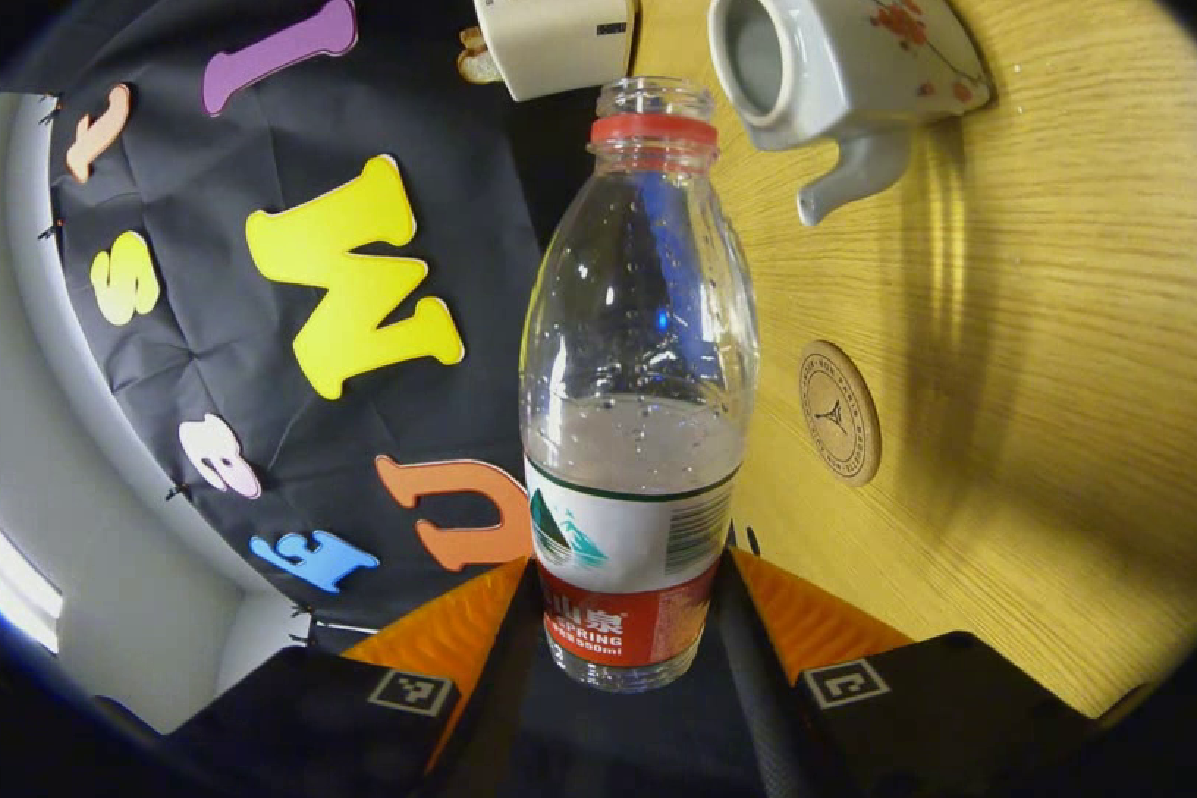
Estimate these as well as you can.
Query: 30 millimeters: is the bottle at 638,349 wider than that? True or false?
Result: true
